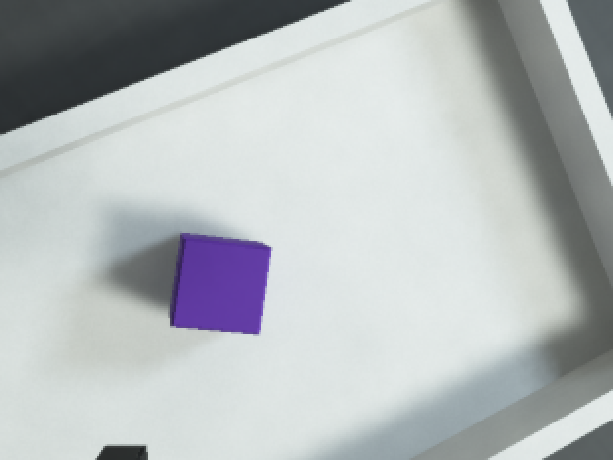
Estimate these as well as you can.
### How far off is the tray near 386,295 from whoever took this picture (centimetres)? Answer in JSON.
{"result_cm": 25.3}

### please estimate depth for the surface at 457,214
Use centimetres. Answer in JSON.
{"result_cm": 25.5}

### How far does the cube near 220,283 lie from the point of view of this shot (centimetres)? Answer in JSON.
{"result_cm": 22.0}

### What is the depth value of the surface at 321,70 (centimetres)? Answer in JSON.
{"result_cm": 24.5}

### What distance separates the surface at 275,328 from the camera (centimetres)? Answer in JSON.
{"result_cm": 24.7}

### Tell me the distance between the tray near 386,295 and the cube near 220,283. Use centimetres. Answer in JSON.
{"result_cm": 5.8}

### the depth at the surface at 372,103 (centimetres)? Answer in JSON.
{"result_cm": 24.9}

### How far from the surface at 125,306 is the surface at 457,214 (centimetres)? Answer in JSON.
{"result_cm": 10.3}

